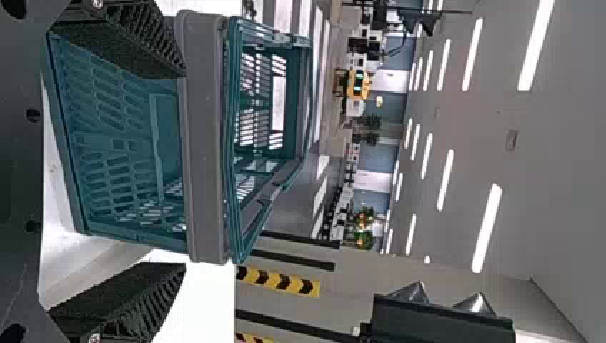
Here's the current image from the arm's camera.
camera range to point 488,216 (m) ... 3.92
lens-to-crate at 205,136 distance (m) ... 0.23
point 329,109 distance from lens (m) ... 7.02
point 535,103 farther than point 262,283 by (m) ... 0.71
